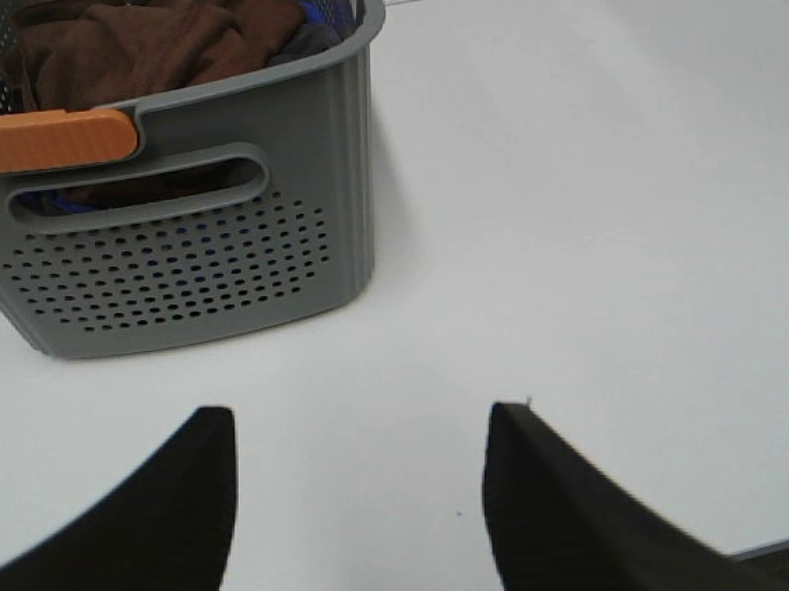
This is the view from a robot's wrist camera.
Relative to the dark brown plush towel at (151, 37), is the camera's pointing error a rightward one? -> Yes
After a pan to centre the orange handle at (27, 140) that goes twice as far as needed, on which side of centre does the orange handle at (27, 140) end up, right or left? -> Right
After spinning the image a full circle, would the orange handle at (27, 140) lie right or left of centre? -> Left
